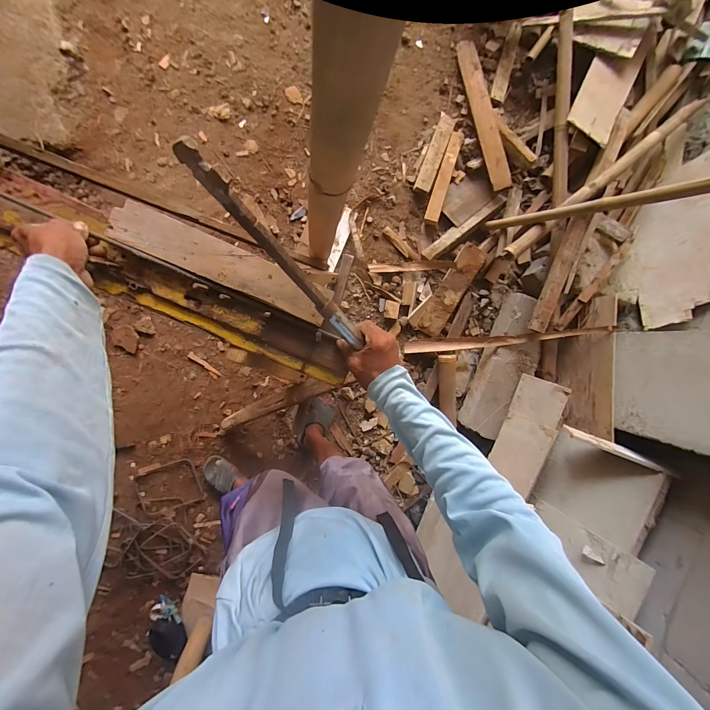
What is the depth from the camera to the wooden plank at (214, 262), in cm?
47.6
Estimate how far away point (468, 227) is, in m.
1.254
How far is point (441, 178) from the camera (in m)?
1.242
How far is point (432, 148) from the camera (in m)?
1.257
